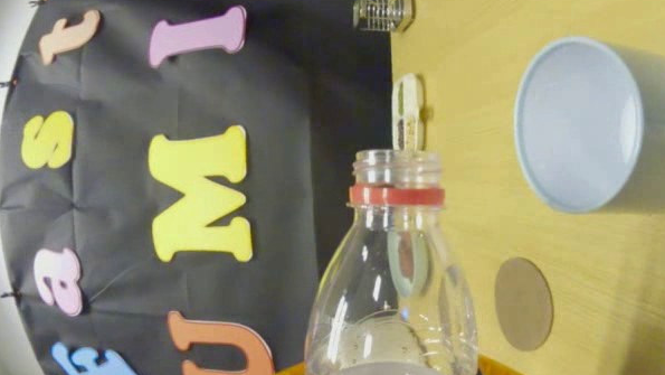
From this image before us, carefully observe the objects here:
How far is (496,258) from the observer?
1.208ft

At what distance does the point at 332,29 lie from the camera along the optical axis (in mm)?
860

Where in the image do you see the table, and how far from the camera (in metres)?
(664, 340), 0.128 metres

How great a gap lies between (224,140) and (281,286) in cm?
43.2

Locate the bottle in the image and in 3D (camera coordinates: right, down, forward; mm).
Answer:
[391,353], at (16, 55, 96)

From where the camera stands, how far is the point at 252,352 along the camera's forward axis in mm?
882

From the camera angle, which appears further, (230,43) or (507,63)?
(230,43)

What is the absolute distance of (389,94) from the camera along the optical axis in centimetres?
85.2

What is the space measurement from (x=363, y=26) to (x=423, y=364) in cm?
69.2

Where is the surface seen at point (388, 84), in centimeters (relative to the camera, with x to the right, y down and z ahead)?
(12.8, -28.9, 85.3)

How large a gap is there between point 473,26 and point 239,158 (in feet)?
2.098

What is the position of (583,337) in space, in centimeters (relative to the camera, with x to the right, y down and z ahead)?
(18.9, 12.9, 20.8)

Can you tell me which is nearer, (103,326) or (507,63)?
(507,63)

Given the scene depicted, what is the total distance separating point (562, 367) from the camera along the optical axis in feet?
0.747

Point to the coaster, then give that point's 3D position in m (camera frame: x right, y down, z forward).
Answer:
[523,303], at (0.184, 0.128, 0.304)

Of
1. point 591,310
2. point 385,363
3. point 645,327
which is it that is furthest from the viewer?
point 591,310

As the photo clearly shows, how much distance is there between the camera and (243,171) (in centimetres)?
87.3

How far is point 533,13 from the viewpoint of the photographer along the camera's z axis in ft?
0.846

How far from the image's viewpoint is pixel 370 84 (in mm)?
855

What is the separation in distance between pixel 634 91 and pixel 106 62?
1.199 meters

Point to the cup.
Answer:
(620, 128)
